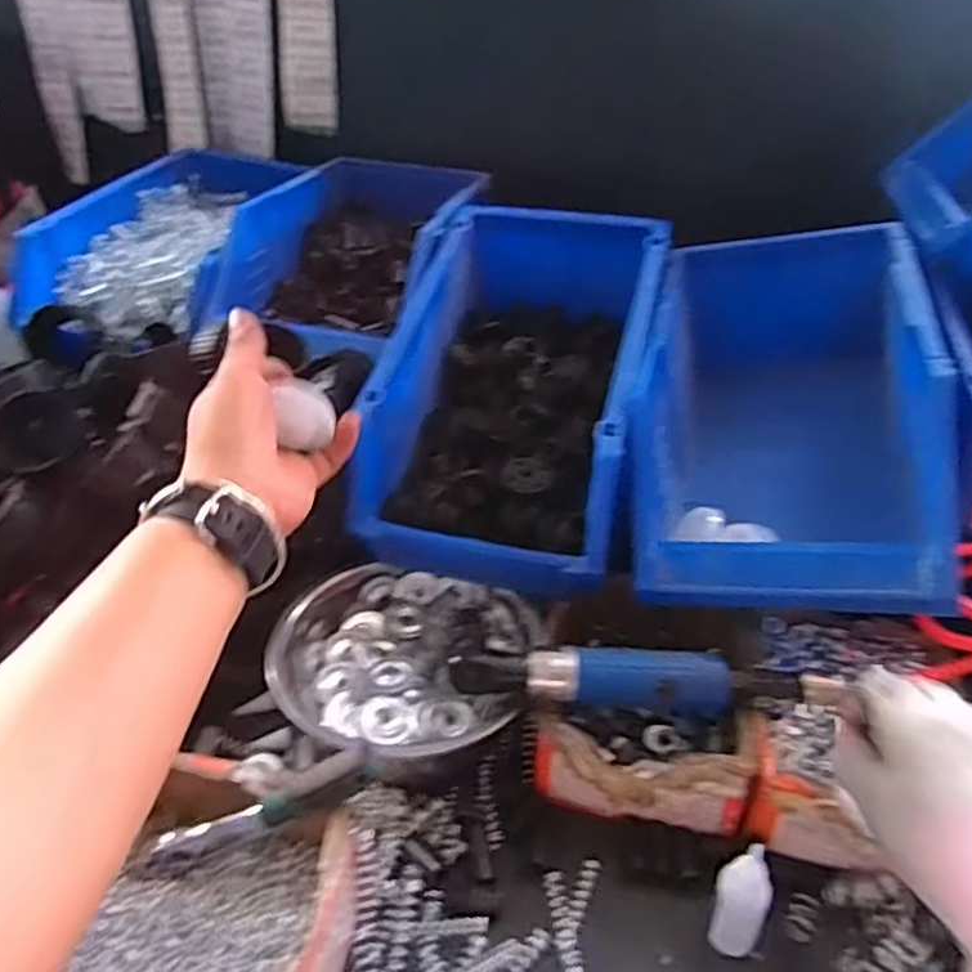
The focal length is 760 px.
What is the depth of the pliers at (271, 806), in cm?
42.6
